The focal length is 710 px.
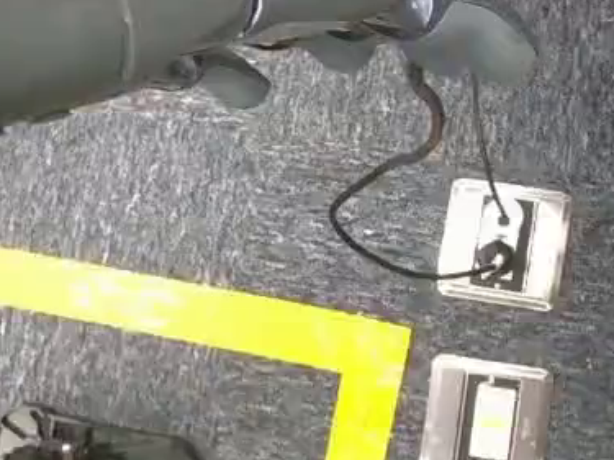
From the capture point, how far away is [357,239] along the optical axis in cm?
72.6

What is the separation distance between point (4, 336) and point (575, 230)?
24.49 inches

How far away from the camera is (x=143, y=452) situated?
73.9 cm

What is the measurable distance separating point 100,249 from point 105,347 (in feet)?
0.349

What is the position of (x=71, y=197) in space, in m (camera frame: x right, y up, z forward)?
(-0.256, 0.034, 0.800)

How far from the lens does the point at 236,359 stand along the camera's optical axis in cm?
74.1

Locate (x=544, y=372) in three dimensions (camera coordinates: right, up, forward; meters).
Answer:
(0.234, -0.140, 0.668)

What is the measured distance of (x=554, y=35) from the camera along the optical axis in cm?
69.9

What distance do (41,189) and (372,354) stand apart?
40.8cm

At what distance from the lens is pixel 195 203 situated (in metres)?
0.767

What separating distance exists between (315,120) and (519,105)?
0.209 meters

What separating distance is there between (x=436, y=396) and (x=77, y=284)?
404 mm

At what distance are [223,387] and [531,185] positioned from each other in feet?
1.237

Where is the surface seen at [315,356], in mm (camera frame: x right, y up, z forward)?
(9, -131, 722)

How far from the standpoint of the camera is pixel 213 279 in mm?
755

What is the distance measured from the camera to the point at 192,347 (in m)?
0.752

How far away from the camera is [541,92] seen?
0.696m

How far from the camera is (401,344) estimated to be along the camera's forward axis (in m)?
0.703
